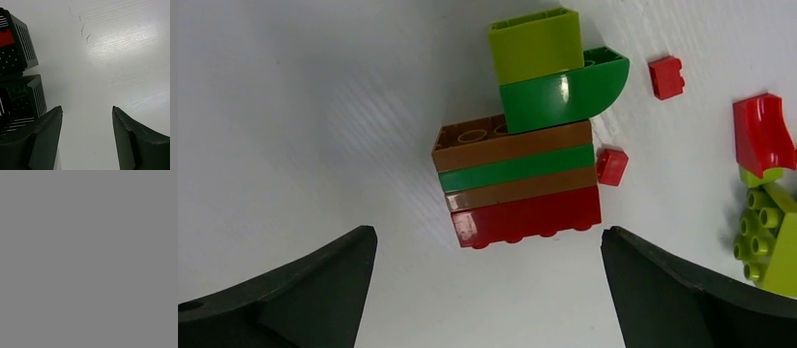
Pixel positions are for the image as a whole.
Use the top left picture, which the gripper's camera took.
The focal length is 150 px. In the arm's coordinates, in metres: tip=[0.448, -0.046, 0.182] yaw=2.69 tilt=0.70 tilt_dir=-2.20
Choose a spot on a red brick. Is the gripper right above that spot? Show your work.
Red brick: pixel (5, 37)
Where the gripper would land: (77, 85)
Error right in the picture: about -0.116 m
Error up in the picture: about 0.085 m
Picture right, in the arm's axes = (cos(yaw), sin(yaw)) = (cos(2.69), sin(2.69)) = (-0.900, 0.436)
Picture up, in the arm's axes = (-sin(yaw), cos(yaw)) = (-0.436, -0.900)
Move = error right * picture right + error up * picture up = -0.116 * (-0.900, 0.436) + 0.085 * (-0.436, -0.900) = (0.067, -0.127) m
Goal = tip + move = (0.448, -0.046) + (0.067, -0.127) = (0.515, -0.173) m
Length of the move = sqrt(0.067^2 + (-0.127)^2) = 0.144 m
Lined up (within 0.02 m)? 0.144 >= 0.02, so no
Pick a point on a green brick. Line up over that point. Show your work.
Green brick: pixel (15, 91)
Where the gripper would land: (77, 85)
Error right in the picture: about -0.114 m
Error up in the picture: about -0.005 m
Picture right, in the arm's axes = (cos(yaw), sin(yaw)) = (cos(2.69), sin(2.69)) = (-0.900, 0.436)
Picture up, in the arm's axes = (-sin(yaw), cos(yaw)) = (-0.436, -0.900)
Move = error right * picture right + error up * picture up = -0.114 * (-0.900, 0.436) + (-0.005) * (-0.436, -0.900) = (0.105, -0.045) m
Goal = tip + move = (0.448, -0.046) + (0.105, -0.045) = (0.553, -0.091) m
Length of the move = sqrt(0.105^2 + (-0.045)^2) = 0.114 m
Lined up before moving (within 0.02 m)? 0.114 >= 0.02, so no
